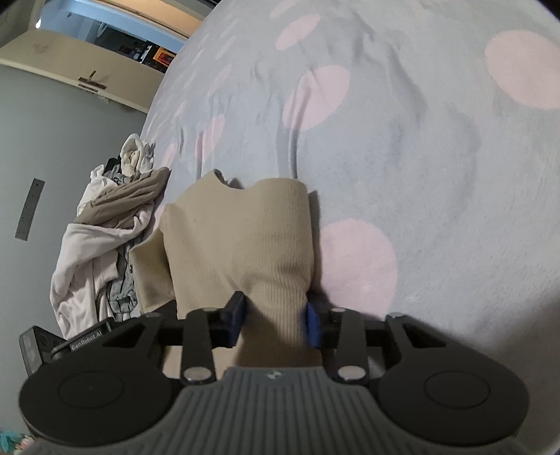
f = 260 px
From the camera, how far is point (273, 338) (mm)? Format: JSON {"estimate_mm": 111}
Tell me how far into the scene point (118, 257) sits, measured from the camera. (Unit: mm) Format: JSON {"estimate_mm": 412}
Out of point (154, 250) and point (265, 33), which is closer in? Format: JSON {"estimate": "point (154, 250)"}
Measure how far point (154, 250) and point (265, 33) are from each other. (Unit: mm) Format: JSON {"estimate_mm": 327}
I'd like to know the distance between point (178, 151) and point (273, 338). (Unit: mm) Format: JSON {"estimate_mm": 356}
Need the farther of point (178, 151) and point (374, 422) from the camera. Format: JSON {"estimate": "point (178, 151)"}
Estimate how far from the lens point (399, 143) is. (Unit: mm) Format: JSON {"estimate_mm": 121}
